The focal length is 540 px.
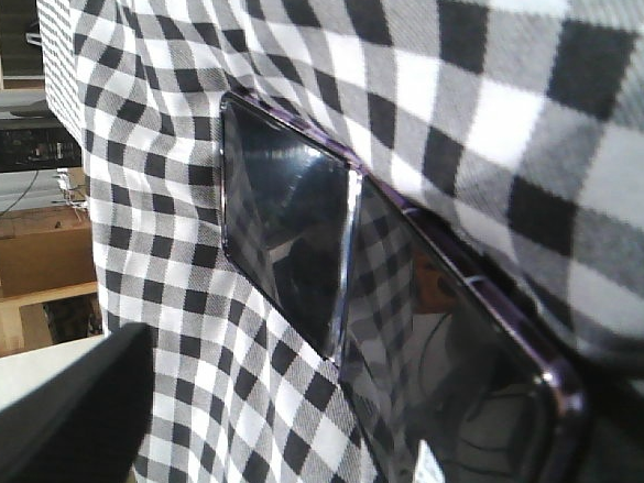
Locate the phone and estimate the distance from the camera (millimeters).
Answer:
(299,232), 174 millimeters

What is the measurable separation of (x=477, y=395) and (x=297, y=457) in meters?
0.091

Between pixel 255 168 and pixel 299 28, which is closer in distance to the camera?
pixel 299 28

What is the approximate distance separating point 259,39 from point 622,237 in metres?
0.097

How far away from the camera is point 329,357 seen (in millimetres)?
178

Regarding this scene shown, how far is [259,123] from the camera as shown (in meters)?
0.180

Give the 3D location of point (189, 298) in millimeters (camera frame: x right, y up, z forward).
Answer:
(-58, -25, 241)

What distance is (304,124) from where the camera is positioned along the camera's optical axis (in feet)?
0.527

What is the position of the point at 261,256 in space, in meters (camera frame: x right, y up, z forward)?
(-0.022, -0.006, 0.204)

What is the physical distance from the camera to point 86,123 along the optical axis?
0.239m

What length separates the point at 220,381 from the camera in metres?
0.233

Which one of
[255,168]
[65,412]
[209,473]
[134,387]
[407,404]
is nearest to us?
[65,412]

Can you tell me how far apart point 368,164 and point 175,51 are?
4.53 inches

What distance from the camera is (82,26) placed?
243mm

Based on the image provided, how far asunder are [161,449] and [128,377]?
17.4cm

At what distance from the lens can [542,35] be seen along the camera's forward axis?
0.066 metres

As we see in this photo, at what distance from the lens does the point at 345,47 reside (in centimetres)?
10.6

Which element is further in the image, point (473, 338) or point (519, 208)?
point (473, 338)
